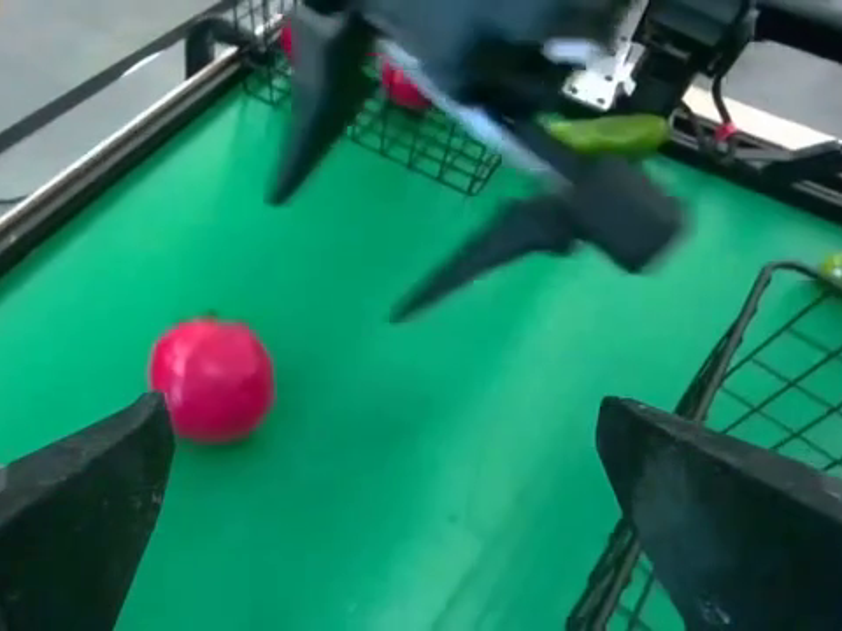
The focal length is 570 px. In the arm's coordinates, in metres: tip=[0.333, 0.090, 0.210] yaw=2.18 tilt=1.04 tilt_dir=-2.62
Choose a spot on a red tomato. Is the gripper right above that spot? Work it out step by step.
Red tomato: pixel (211, 360)
Where the gripper would land: below the image
Gap right in the image: about -0.053 m
Gap up in the image: about 0.110 m
Image right, in the arm's axes = (cos(yaw), sin(yaw)) = (cos(2.18), sin(2.18)) = (-0.572, 0.820)
Image up, in the arm's axes = (-sin(yaw), cos(yaw)) = (-0.820, -0.572)
Move = gap right * image right + gap up * image up = -0.053 * (-0.572, 0.820) + 0.110 * (-0.820, -0.572) = (-0.060, -0.106) m
Goal = tip + move = (0.333, 0.090) + (-0.060, -0.106) = (0.273, -0.016) m
Length of the move = sqrt((-0.060)^2 + (-0.106)^2) = 0.122 m
Lined up (within 0.02 m)? 0.122 >= 0.02, so no
